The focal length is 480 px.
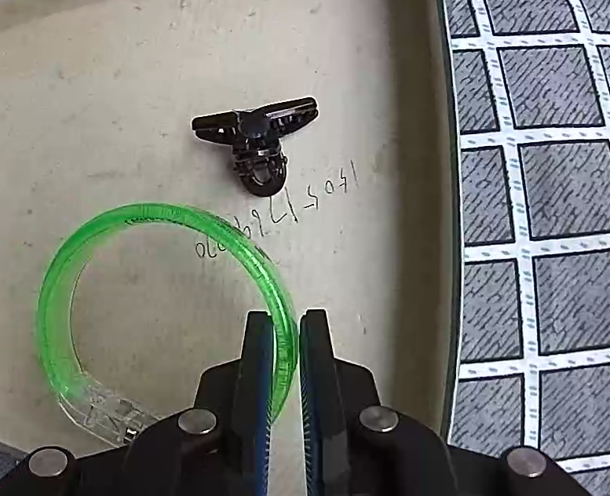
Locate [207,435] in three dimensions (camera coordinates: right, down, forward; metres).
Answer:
(-0.016, 0.031, 0.074)

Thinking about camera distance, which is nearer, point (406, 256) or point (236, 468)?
point (236, 468)

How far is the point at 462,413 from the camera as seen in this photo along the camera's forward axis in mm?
151

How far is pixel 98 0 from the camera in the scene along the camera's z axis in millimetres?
199

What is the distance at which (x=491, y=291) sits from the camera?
0.506ft

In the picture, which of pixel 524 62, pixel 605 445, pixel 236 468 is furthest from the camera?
pixel 524 62

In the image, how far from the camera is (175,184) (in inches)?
6.99

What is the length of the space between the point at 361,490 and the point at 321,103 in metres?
0.14

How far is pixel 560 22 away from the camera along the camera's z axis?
6.14 inches

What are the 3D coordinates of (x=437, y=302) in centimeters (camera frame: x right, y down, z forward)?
(4.2, 1.8, 15.0)

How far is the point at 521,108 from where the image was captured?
0.16m

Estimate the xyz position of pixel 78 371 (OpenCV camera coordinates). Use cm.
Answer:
(-7.1, 4.0, 13.8)

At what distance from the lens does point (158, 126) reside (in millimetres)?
183

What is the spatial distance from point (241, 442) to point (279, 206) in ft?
0.34

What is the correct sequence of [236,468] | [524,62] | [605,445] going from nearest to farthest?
[236,468] < [605,445] < [524,62]

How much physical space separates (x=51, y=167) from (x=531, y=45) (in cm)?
20.8

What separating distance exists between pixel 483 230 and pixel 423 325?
0.04 metres

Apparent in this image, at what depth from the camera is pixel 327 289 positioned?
0.531 ft

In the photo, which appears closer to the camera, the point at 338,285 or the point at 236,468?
the point at 236,468

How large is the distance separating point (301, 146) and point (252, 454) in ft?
0.39

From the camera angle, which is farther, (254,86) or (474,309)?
(254,86)

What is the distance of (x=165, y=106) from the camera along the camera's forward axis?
183 mm

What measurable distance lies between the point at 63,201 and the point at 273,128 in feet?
0.32
